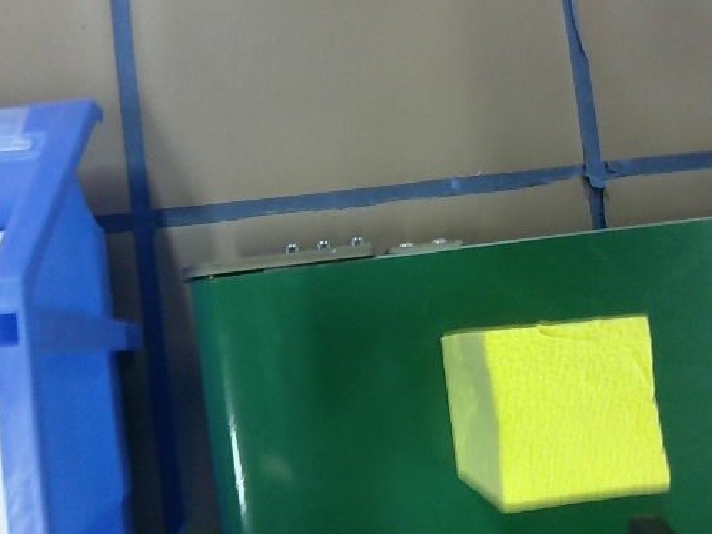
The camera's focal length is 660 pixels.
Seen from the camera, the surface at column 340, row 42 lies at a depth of 35 cm.
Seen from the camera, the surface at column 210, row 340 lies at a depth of 28 cm.
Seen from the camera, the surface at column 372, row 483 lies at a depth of 27 cm.
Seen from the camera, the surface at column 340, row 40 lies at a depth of 35 cm.
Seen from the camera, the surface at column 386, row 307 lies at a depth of 28 cm.
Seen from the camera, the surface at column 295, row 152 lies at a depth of 34 cm.
